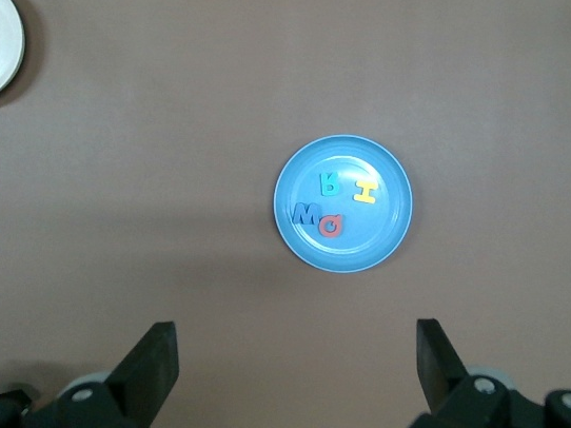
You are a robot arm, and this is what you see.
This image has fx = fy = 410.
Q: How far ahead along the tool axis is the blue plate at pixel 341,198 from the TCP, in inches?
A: About 17.2in.
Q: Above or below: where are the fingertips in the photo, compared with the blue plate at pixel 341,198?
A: Below.
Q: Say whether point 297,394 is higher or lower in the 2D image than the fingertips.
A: Lower.
